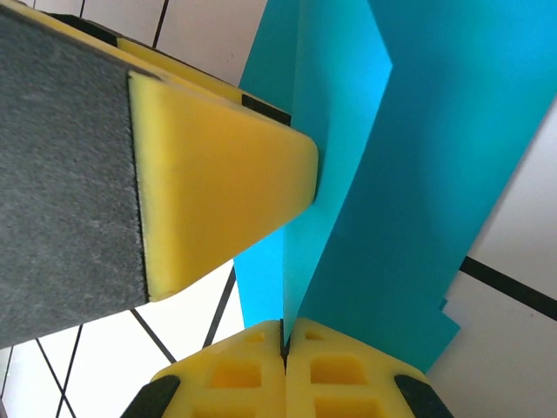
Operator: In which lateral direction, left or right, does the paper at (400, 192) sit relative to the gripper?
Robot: right
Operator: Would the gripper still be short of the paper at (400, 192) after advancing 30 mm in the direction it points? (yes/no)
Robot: no
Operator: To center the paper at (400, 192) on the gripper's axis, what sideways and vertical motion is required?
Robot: right: 30 mm and up: 37 mm
